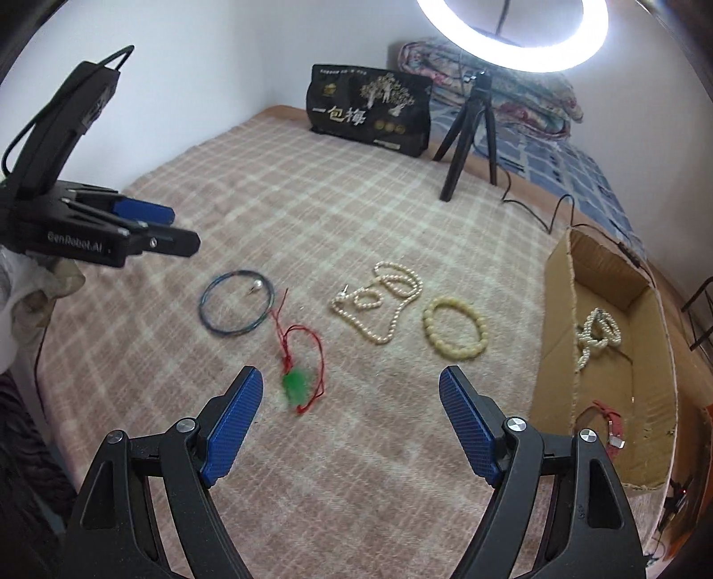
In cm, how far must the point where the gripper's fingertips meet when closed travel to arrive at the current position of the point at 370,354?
7.4

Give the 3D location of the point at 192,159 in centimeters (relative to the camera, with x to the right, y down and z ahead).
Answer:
(-29.0, -25.0, 39.6)

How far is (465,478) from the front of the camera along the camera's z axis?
14.5cm

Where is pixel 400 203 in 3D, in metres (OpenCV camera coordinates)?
(0.062, -0.115, 0.324)

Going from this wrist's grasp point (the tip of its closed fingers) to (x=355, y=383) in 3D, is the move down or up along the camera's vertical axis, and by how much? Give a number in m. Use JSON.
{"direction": "down", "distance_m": 0.025}

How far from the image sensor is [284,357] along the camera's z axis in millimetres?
197

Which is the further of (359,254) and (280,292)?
(359,254)

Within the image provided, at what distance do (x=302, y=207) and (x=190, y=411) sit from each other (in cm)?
24.6

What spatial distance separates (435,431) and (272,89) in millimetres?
744

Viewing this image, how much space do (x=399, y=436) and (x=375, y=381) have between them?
0.143 feet

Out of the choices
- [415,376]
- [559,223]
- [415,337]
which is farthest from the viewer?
[559,223]

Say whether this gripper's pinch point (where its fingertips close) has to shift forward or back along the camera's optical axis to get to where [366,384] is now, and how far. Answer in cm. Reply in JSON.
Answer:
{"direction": "forward", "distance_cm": 5.9}

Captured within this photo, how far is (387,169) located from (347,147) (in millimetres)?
98

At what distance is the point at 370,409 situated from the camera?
17.7cm

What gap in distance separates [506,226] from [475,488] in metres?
0.312

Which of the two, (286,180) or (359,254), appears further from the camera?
(286,180)

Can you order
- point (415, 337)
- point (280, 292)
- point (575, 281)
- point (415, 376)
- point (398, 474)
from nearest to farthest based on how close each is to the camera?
point (398, 474)
point (415, 376)
point (415, 337)
point (280, 292)
point (575, 281)

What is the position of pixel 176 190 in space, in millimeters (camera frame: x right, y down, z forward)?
(-261, -159, 330)

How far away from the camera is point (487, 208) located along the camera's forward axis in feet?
1.104

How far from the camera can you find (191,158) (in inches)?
15.66

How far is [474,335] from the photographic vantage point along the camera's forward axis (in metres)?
0.214

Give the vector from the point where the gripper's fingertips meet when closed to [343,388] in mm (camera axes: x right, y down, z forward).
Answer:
(-6, 28, 56)

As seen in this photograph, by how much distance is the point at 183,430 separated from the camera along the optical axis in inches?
2.56

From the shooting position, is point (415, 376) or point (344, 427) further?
point (415, 376)

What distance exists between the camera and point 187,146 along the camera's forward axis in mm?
432

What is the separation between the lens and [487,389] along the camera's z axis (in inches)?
7.26

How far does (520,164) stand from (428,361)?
61.4cm
